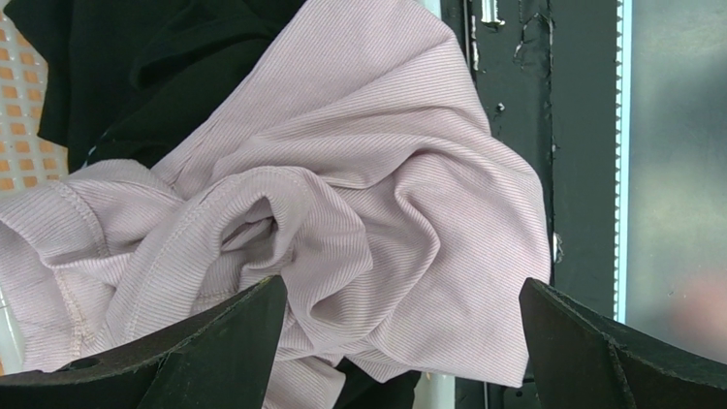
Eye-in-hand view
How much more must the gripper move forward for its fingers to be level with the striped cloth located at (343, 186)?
7 cm

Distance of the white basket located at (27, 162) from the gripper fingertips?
26 cm

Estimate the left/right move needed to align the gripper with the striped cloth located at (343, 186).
left: 3 cm

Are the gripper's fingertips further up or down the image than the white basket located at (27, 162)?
down

